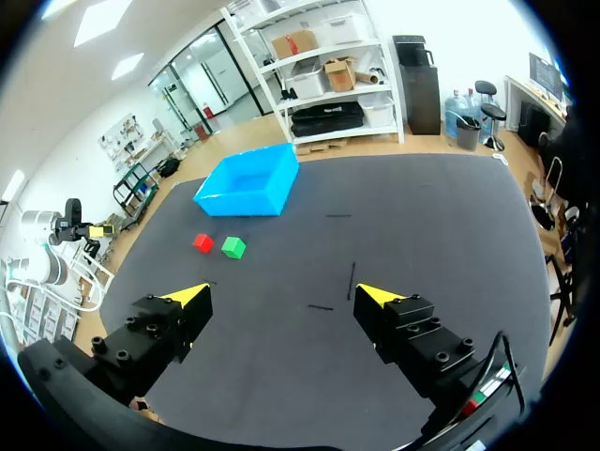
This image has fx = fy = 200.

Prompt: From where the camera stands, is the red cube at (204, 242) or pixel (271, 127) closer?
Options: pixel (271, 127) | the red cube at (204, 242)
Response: the red cube at (204, 242)

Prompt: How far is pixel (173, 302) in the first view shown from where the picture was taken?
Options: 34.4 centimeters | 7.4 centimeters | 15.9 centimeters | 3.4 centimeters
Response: 7.4 centimeters

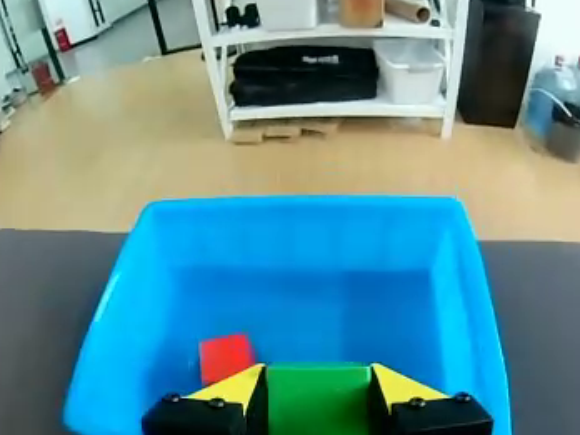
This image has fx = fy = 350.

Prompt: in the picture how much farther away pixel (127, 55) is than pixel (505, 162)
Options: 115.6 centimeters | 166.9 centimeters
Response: 166.9 centimeters

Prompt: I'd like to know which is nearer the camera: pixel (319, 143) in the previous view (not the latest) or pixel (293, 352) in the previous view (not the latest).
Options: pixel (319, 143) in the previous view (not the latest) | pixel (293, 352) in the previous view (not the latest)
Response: pixel (293, 352) in the previous view (not the latest)

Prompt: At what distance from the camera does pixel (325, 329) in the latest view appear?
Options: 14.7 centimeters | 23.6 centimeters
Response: 23.6 centimeters

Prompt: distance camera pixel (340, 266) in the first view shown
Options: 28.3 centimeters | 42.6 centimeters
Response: 28.3 centimeters

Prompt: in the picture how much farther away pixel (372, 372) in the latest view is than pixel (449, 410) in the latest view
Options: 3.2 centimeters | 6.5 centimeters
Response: 3.2 centimeters

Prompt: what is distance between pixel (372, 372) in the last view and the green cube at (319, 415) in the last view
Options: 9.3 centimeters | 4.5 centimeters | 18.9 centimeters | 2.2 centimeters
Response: 2.2 centimeters

